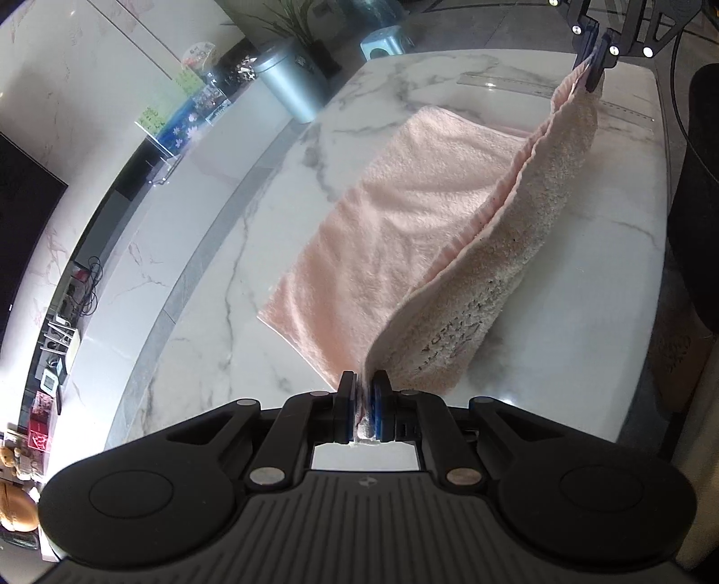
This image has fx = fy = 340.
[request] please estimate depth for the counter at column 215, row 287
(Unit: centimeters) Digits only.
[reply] 46.0
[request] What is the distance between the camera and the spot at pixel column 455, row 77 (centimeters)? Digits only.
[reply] 42.4
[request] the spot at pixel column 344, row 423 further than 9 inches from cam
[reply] No
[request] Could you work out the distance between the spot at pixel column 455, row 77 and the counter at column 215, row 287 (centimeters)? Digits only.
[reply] 48.7
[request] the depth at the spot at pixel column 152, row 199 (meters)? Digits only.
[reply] 1.183
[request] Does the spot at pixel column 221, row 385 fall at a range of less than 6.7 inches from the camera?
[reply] No
